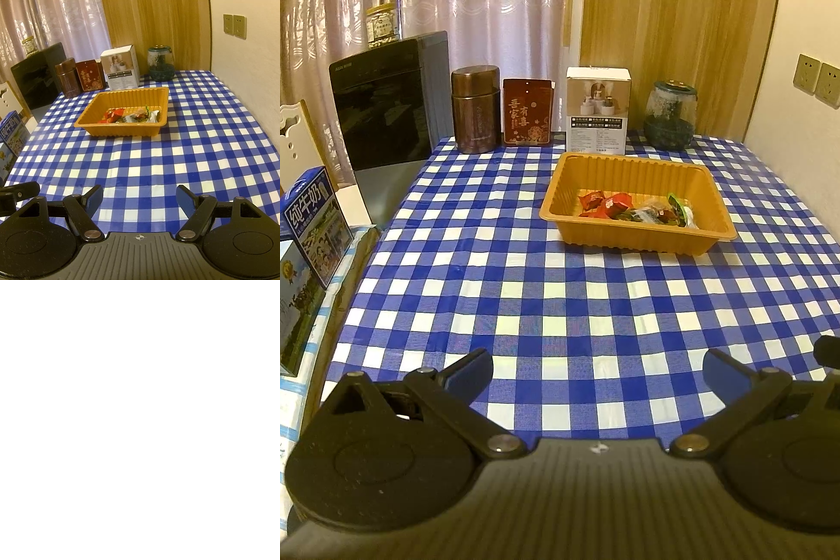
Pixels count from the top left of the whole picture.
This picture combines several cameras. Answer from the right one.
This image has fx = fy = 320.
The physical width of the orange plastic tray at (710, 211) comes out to 0.277 metres.
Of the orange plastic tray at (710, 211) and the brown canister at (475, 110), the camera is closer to the orange plastic tray.
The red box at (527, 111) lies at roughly 0.636 metres from the camera.
